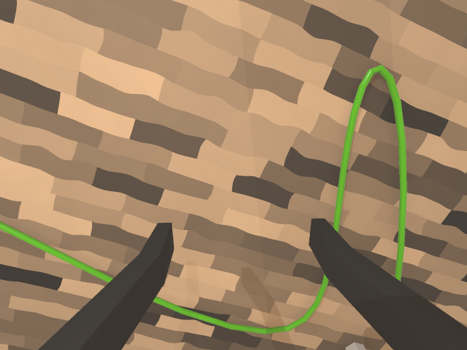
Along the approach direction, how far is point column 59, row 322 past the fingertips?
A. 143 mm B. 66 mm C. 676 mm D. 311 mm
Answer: B
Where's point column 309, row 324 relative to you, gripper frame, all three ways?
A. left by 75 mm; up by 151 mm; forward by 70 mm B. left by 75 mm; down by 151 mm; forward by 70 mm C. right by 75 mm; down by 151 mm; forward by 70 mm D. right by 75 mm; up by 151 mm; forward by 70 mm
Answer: C
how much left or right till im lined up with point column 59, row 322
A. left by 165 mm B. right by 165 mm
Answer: A
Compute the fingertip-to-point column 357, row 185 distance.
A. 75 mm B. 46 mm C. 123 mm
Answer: C
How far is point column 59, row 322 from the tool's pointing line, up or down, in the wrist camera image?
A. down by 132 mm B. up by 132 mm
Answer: A
